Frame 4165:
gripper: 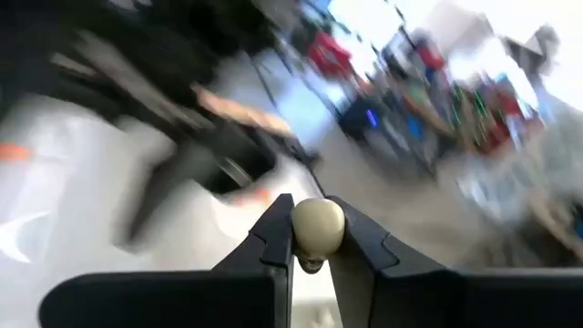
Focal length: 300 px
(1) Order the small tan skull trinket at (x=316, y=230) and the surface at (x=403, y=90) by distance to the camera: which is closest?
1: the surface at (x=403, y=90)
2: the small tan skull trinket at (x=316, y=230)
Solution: 2
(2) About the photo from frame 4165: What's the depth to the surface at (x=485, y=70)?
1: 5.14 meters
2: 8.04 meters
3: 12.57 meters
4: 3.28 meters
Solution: 4
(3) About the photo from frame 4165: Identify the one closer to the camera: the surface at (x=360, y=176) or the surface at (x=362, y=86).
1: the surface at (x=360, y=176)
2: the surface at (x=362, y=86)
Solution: 1
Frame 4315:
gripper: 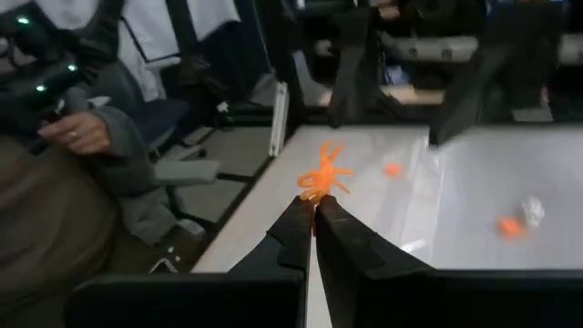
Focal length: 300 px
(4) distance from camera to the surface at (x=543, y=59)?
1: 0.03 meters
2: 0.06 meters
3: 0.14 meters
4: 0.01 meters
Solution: 3
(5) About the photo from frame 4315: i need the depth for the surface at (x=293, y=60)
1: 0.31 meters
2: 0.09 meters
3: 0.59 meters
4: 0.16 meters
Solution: 3
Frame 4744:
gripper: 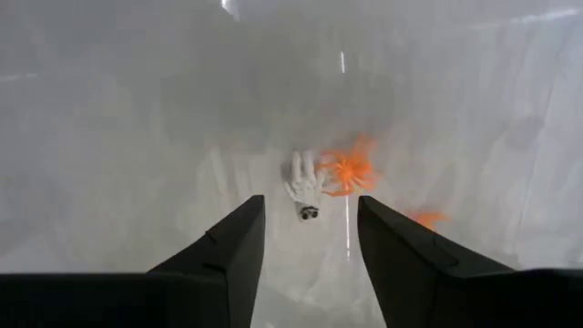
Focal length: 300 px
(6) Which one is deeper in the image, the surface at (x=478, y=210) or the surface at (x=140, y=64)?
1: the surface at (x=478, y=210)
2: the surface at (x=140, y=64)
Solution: 1
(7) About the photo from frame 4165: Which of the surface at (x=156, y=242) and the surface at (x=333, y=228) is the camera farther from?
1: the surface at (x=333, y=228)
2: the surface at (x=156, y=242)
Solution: 2
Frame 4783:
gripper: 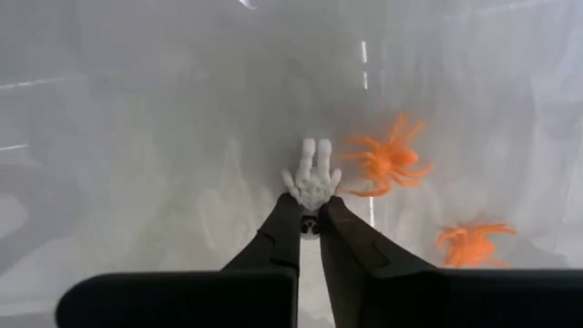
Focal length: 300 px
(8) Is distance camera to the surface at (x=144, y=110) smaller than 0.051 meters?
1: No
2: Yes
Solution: 1
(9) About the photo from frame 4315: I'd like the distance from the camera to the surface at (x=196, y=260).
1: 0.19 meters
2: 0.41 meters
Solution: 2
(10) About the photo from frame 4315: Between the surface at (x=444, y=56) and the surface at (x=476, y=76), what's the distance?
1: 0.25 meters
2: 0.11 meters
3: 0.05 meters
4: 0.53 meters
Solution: 3
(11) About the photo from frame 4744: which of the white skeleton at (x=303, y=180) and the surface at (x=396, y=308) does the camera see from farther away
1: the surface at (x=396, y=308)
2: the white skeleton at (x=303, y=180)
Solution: 2
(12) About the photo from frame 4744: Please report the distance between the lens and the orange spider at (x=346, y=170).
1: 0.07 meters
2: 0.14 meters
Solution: 2
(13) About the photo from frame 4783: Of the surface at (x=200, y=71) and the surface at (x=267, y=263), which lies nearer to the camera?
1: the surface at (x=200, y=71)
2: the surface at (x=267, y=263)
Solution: 2
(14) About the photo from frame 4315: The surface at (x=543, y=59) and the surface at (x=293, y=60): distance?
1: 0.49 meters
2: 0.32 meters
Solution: 1
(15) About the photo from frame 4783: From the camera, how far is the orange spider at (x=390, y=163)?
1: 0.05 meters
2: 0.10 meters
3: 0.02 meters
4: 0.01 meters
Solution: 2
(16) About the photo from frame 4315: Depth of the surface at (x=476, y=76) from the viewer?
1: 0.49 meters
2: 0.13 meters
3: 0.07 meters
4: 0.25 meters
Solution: 2
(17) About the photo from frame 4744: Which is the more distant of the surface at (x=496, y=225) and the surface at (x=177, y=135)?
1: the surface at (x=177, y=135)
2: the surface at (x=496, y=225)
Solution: 2
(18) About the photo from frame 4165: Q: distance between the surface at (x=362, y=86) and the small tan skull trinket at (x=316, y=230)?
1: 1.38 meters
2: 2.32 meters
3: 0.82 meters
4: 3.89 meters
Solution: 4
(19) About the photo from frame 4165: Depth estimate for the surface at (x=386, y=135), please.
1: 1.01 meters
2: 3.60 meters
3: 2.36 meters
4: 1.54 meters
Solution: 2
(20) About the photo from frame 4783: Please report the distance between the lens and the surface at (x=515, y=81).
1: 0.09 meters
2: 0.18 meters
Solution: 1
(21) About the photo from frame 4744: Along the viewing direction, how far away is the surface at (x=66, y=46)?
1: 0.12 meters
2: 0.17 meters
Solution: 1
